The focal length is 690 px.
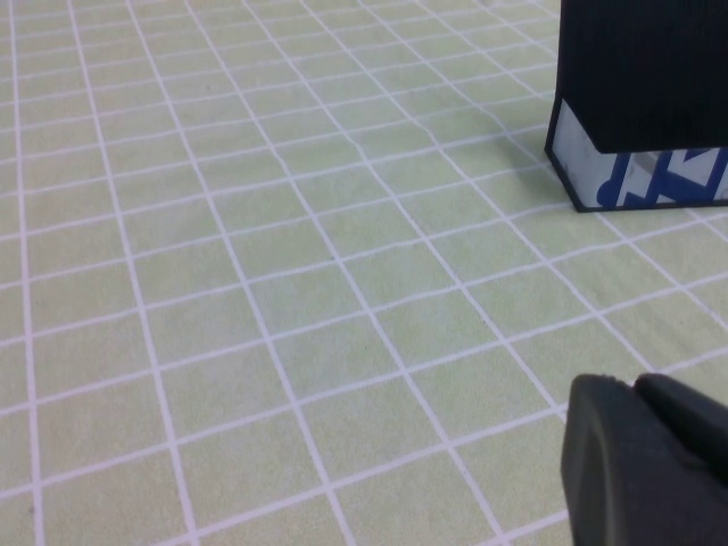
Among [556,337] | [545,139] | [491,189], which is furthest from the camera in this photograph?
[545,139]

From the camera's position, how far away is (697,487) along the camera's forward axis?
7.8 cm

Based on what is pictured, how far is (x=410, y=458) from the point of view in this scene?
25.5 centimetres

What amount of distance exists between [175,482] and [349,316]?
105mm

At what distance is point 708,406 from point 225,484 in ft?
0.609

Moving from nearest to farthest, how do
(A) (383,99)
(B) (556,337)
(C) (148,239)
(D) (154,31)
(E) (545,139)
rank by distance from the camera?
(B) (556,337) < (C) (148,239) < (E) (545,139) < (A) (383,99) < (D) (154,31)

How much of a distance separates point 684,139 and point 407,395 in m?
0.210

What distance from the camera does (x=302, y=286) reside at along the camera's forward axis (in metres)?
0.327

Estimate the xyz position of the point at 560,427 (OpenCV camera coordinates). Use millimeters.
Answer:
(77, 53, 266)

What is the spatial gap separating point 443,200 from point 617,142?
9.4 centimetres

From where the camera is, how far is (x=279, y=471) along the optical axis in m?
0.251

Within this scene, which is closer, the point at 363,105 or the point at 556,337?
the point at 556,337

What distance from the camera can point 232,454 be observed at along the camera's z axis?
25.6 centimetres

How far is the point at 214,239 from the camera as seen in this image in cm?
35.4

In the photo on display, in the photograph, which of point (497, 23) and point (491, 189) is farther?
point (497, 23)

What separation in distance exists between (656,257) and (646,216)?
35 millimetres

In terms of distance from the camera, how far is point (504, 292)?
1.064ft

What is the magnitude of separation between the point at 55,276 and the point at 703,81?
1.144 ft

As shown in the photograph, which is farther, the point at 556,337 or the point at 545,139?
the point at 545,139

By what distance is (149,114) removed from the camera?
0.455m

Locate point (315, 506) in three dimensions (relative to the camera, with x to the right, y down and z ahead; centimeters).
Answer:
(-1.5, 7.6, 24.1)

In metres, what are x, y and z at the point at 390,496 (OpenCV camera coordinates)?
(0.011, 0.073, 0.244)

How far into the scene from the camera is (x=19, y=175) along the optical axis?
398 mm
